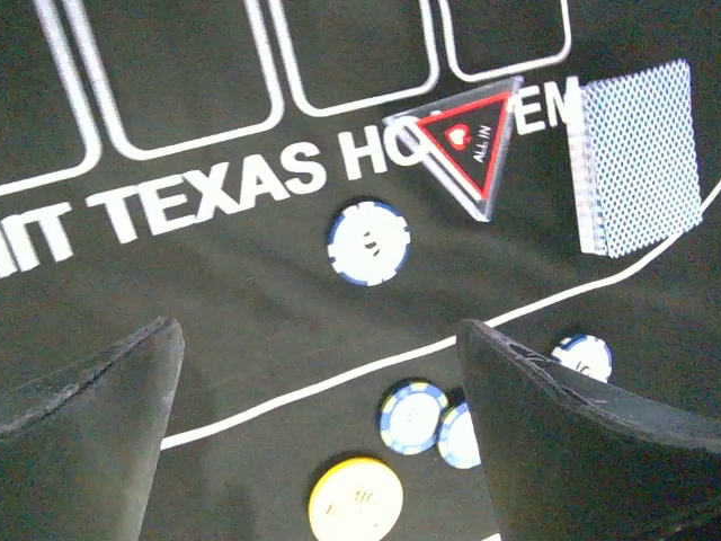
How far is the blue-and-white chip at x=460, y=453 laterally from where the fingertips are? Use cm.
Roughly 7.8 cm right for the blue-and-white chip at x=460, y=453.
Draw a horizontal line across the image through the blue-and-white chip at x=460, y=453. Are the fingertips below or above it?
The fingertips appear above the blue-and-white chip at x=460, y=453 in the image.
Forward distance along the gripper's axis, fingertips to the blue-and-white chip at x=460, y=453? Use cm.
Still 0.9 cm.
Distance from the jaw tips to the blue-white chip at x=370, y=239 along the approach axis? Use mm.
79 mm along the approach axis.
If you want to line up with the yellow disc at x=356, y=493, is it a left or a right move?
Right, that's it.
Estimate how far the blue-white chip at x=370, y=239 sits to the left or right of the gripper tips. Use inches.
Just about 1.0 in right.
